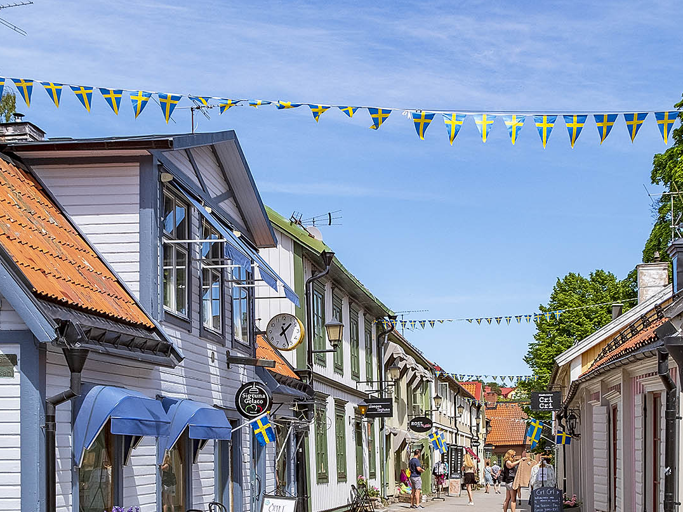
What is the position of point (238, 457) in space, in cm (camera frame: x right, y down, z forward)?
(-174, 342, 1889)

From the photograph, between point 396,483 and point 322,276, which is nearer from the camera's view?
point 322,276

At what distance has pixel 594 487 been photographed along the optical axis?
66.3ft

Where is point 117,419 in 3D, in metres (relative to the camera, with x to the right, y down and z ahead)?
(-2.37, 1.73, 11.90)

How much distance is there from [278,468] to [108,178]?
30.7 ft

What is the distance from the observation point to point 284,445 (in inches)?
863

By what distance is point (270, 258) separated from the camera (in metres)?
23.6

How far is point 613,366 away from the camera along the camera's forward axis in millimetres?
14589

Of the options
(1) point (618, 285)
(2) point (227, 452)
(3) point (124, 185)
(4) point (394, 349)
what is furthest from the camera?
(1) point (618, 285)

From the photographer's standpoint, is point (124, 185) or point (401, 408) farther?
point (401, 408)

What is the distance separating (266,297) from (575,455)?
13786 mm

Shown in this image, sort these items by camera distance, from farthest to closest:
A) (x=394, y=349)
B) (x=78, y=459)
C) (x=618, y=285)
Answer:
(x=618, y=285) > (x=394, y=349) > (x=78, y=459)

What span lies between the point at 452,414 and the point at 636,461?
50.2 m

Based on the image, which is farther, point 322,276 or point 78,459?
point 322,276

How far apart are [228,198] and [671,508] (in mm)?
10231

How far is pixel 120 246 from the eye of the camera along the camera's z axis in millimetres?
14507

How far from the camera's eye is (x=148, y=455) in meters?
14.3

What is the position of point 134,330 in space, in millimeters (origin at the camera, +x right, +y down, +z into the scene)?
(-2442, 883, 13325)

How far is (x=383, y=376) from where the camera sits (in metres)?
36.9

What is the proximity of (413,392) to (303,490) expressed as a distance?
73.1 ft

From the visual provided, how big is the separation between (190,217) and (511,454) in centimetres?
2369

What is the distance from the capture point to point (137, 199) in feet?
47.5

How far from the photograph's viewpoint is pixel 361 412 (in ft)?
102
